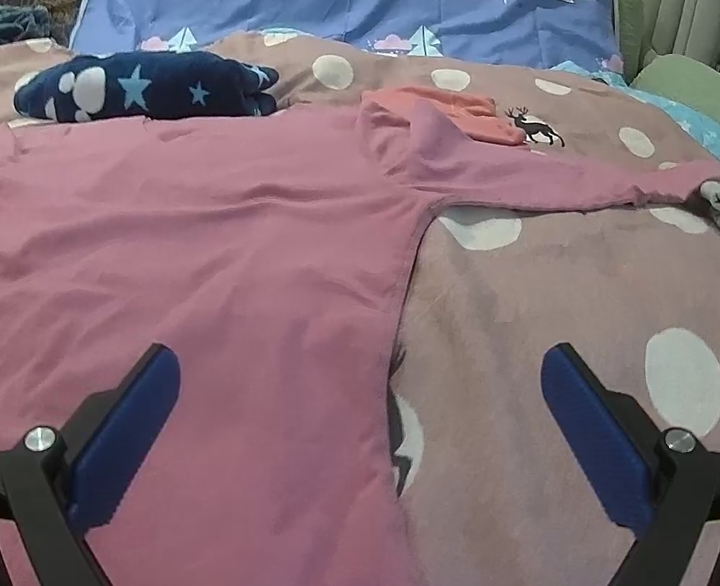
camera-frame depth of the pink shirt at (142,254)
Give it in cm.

26.7cm.

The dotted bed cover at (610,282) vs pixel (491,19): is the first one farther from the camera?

No.

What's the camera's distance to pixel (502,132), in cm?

44.6cm.

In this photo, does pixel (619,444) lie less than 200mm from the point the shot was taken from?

Yes.

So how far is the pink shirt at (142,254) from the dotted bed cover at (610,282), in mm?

314mm.

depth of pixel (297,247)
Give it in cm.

28.2cm.

